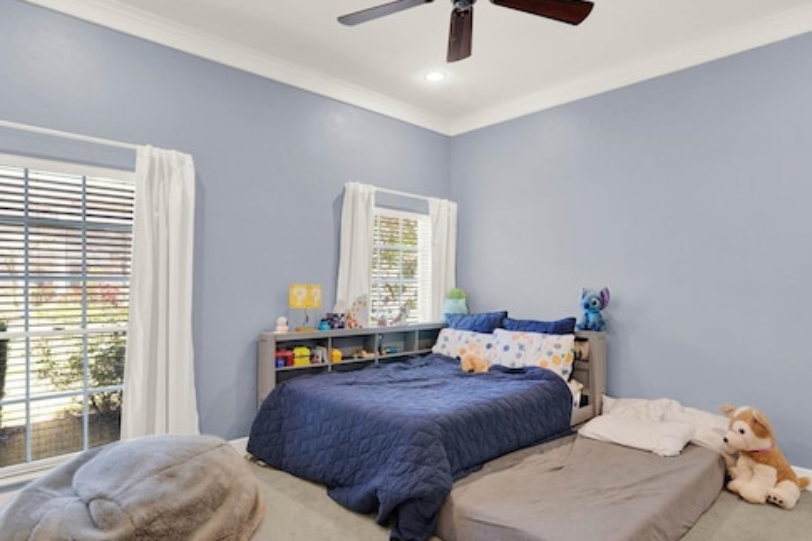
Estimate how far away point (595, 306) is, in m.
3.943
